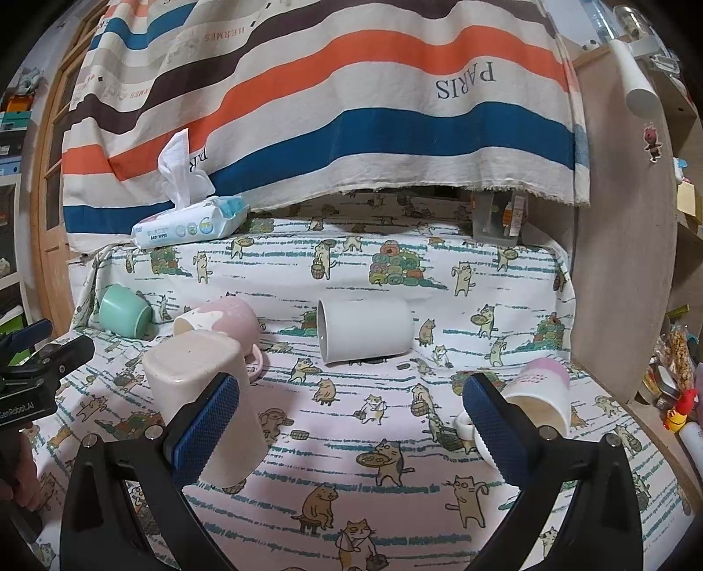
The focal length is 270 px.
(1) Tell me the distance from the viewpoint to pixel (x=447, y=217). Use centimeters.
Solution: 49.2 centimeters.
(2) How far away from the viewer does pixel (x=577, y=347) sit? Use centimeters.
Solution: 31.5 centimeters.
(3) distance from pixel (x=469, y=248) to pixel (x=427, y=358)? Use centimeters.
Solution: 16.9 centimeters.
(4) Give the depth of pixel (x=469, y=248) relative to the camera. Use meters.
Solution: 0.355 meters.
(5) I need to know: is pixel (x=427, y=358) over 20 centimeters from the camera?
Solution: Yes.
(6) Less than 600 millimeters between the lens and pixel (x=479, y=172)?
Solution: Yes.
